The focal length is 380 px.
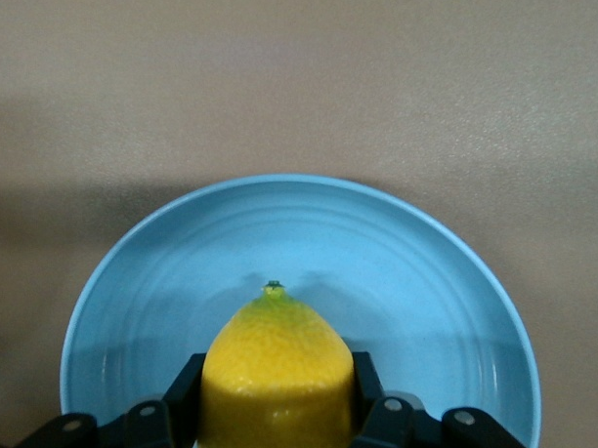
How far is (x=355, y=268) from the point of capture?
0.513ft

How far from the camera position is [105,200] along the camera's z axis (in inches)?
6.86

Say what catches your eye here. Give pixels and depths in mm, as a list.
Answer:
- smooth oval yellow lemon (273, 385): 114 mm

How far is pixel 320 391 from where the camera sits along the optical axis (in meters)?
0.12

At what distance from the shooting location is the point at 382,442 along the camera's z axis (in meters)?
0.09

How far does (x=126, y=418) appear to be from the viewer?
109mm

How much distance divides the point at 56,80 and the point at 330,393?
17.4 cm

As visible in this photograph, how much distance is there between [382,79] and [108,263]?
0.433 feet

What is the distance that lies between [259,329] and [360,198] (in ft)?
0.20

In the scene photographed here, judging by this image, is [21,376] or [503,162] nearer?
[503,162]

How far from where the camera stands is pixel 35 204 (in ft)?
0.58

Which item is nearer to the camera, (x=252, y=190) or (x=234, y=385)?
(x=234, y=385)

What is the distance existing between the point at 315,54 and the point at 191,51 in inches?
2.09

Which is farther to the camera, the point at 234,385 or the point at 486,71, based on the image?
the point at 486,71

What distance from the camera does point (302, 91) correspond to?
0.525 ft

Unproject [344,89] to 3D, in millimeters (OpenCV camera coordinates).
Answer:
(19, -56, 158)

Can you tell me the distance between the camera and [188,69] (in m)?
0.16

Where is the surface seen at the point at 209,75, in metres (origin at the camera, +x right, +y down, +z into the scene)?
(-0.038, -0.064, 0.163)
